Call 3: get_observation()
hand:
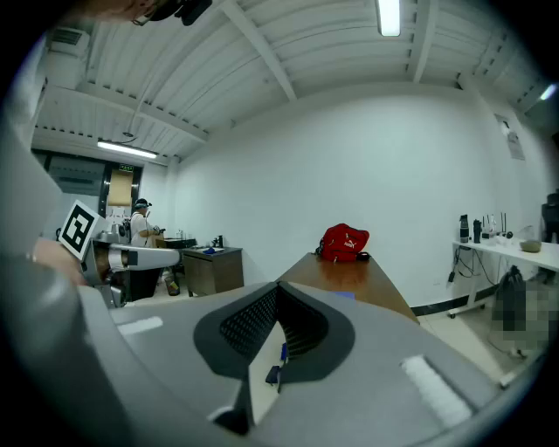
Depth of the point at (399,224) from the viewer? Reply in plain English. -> 0.96 meters.
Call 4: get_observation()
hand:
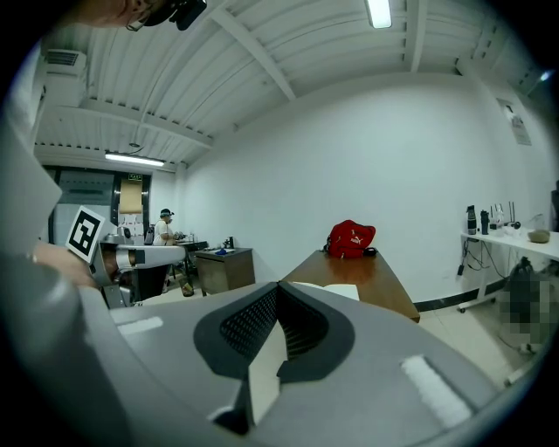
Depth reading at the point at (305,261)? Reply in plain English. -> 1.03 meters.
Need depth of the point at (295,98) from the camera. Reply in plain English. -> It's roughly 1.43 meters from the lens.
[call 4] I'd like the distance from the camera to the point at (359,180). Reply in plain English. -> About 1.13 meters.
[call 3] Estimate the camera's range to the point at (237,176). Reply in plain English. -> I'd estimate 1.79 meters.
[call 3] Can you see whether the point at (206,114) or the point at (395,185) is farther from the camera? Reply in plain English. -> The point at (206,114) is farther.
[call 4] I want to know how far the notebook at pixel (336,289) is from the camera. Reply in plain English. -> About 0.51 meters from the camera.
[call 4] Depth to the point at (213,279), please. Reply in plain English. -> That's 1.57 meters.
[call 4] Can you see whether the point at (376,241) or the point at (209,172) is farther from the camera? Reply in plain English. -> The point at (209,172) is the more distant one.
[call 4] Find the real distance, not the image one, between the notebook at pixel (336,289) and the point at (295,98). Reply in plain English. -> ~2.17 meters
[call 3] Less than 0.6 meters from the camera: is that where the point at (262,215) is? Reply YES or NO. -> NO.
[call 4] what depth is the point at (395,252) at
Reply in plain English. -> Depth: 0.97 meters.
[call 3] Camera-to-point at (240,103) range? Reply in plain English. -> 1.56 meters or so.
